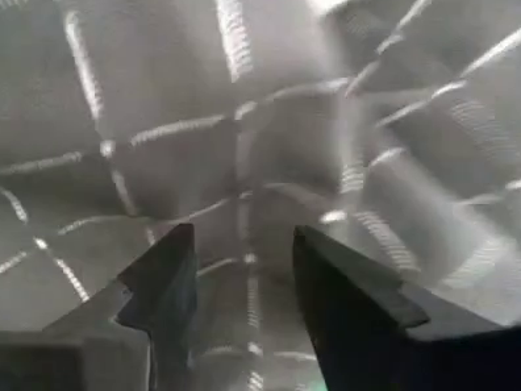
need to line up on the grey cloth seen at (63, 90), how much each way 4.3 cm to the left, 3.8 cm up.
